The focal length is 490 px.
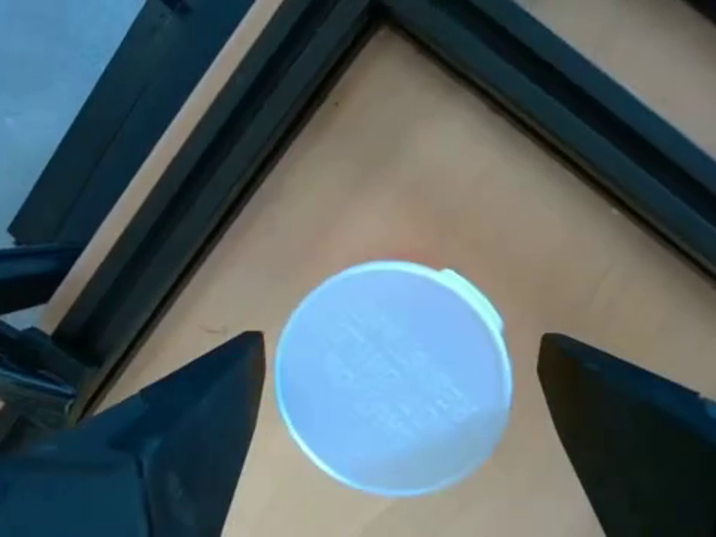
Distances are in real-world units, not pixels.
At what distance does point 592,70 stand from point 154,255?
134mm

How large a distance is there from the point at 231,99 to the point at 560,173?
98 millimetres

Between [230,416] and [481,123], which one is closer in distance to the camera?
[230,416]

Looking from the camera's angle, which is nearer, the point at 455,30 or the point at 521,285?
the point at 455,30

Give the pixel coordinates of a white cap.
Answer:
(396, 373)

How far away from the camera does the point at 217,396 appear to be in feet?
0.252

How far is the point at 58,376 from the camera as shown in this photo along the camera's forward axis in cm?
14.7

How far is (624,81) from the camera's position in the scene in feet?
0.447

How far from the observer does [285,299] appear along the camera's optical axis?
15.9 centimetres

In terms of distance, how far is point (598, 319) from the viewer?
0.143 meters

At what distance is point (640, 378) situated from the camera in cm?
7.7

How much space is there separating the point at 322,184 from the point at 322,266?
2.6cm

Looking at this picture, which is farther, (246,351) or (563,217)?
(563,217)

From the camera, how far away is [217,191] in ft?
0.475

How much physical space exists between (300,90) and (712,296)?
13.3 cm

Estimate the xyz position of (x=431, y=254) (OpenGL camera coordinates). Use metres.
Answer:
(0.023, 0.004, -0.150)

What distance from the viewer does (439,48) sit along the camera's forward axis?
5.15 inches

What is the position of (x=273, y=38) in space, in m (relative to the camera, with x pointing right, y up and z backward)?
(-0.024, 0.065, -0.136)
